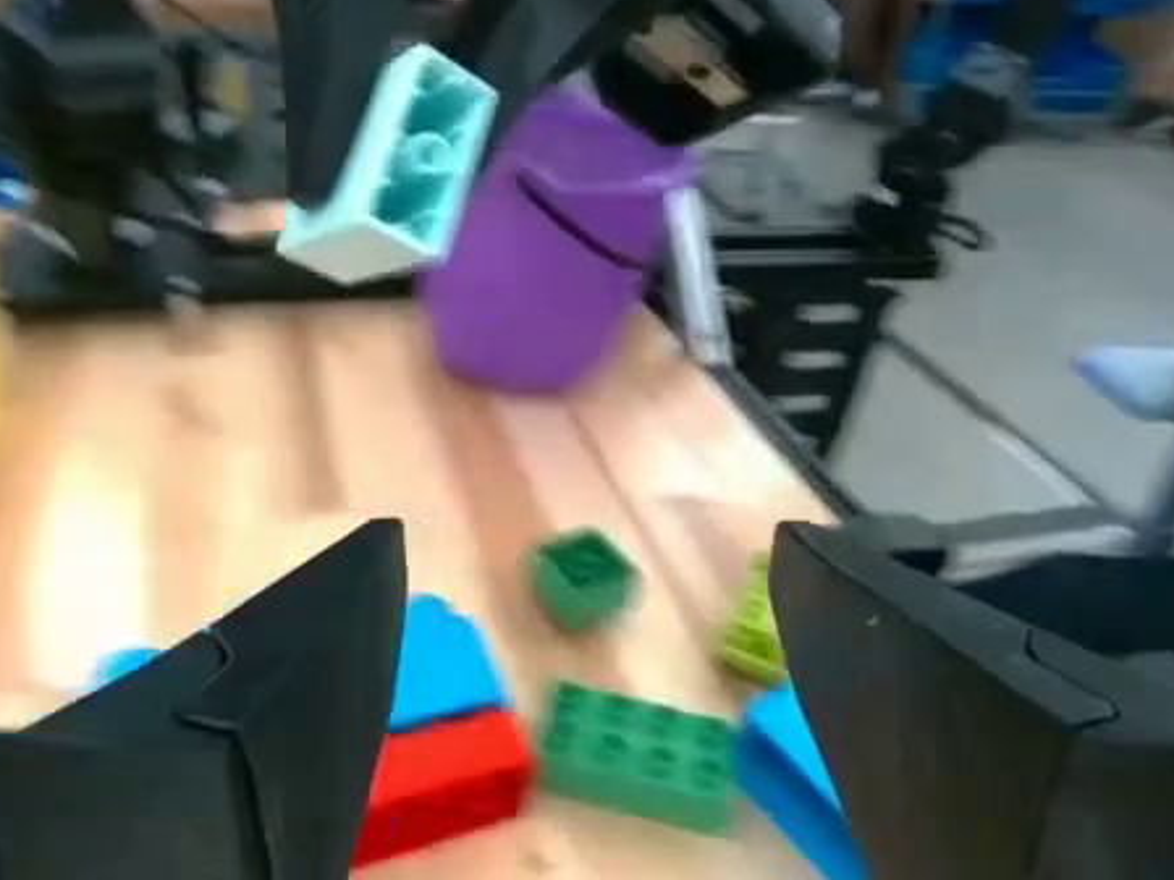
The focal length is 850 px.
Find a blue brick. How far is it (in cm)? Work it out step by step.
Pixel: (378, 234)
Opposite edges: (335, 278), (472, 77)
Size in the image = sqrt((472 - 335)^2 + (278 - 77)^2) = 243 px
Physical size: about 4.4 cm
Distance = focal length * physical size / size in the image = 850 * 4.4 / 243 = 15.4 cm
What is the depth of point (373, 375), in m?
0.49
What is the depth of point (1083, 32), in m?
4.60
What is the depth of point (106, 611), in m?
0.33
